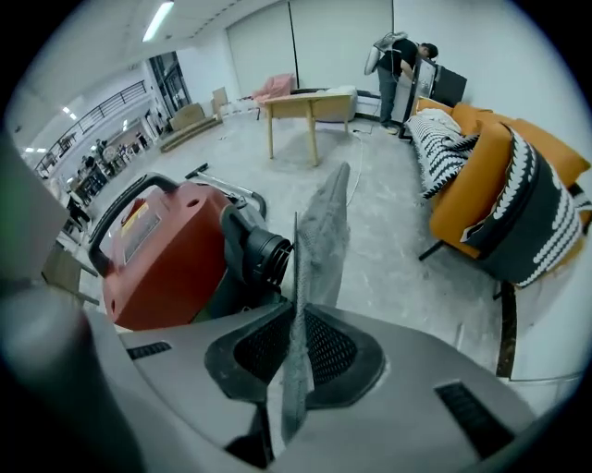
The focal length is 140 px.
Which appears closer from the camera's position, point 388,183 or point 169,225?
point 169,225

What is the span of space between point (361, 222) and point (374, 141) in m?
1.234

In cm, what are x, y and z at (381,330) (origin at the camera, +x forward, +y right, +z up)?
(6.3, 4.7, -5.2)

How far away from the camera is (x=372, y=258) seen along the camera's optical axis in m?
0.522

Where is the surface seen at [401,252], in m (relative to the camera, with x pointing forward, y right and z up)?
(0.519, 0.452, -0.065)

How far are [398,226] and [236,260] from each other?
72.6cm

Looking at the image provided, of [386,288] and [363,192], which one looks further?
[363,192]

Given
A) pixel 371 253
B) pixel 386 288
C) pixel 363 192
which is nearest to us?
pixel 386 288

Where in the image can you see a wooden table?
(310, 106)

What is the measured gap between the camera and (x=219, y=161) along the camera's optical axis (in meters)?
1.246

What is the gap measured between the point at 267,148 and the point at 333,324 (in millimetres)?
1556

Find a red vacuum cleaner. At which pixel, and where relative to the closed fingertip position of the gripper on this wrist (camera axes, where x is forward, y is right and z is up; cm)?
(167,254), offset (-2.5, -8.9, 4.0)

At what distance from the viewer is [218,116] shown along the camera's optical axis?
292.1cm

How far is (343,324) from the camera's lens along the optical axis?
0.242ft

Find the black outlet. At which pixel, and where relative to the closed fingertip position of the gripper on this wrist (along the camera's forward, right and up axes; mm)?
(263, 254), offset (14, -23, 38)

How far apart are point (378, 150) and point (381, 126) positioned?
3.873 ft

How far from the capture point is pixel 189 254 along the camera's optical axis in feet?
0.316

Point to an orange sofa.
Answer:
(473, 183)

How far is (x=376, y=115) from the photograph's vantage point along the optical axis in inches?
70.14

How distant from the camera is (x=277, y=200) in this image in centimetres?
76.8

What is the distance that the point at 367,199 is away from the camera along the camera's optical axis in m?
0.715
